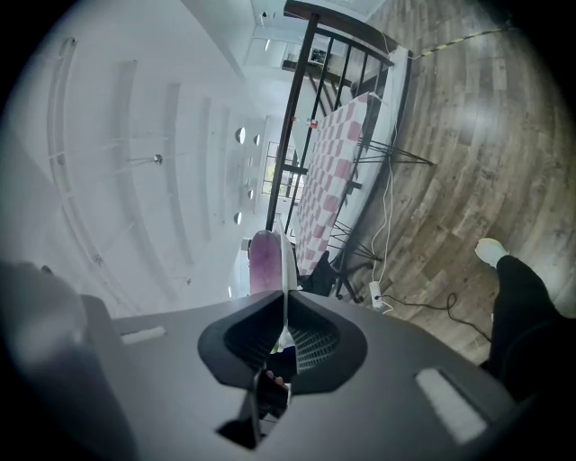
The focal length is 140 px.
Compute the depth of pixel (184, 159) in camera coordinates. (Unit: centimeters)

321.7 centimeters

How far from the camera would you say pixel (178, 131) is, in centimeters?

258.4 centimeters

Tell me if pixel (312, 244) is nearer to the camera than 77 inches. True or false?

True

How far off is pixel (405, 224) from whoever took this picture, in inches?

36.8 inches

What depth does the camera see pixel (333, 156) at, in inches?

26.4 inches

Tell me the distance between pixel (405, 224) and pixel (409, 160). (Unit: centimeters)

57.1 centimeters

